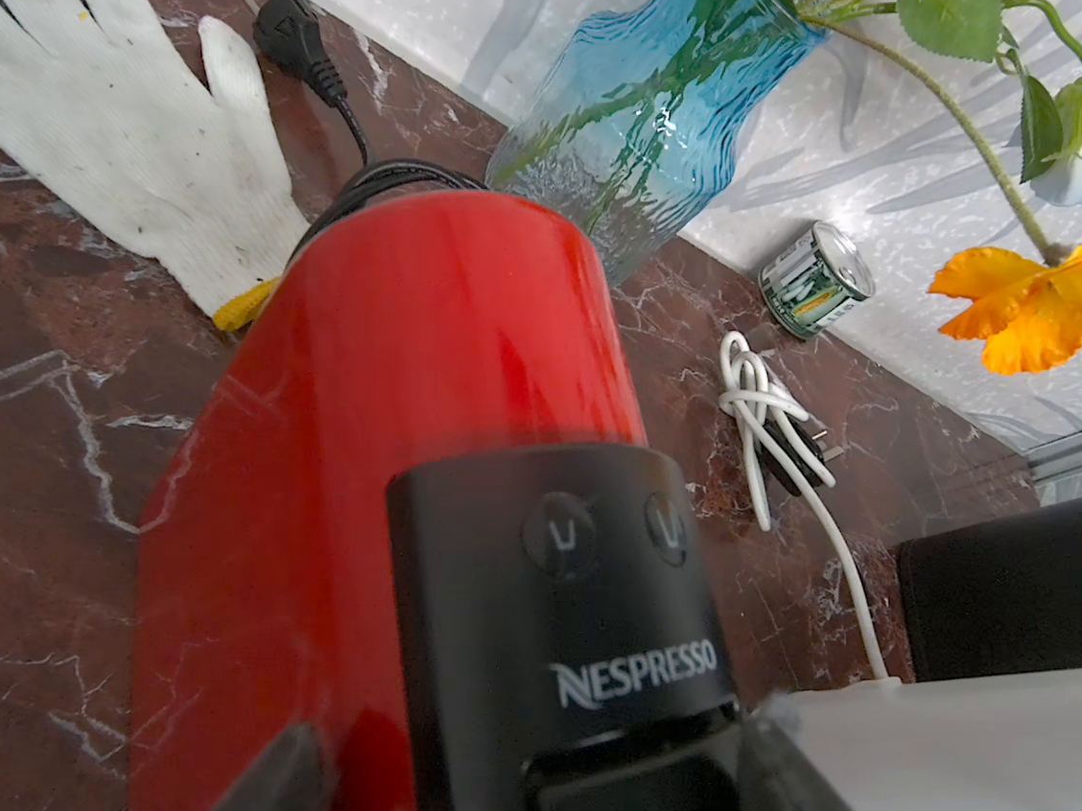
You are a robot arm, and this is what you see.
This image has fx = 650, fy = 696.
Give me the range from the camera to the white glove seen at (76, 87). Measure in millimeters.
The camera is 298 millimeters from the white glove seen at (76, 87).
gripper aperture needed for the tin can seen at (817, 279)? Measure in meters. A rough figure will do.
roughly 0.09 meters
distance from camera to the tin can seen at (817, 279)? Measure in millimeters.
It's roughly 541 millimeters from the lens.
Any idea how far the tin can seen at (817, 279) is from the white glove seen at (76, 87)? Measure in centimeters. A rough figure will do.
Roughly 51 centimeters.
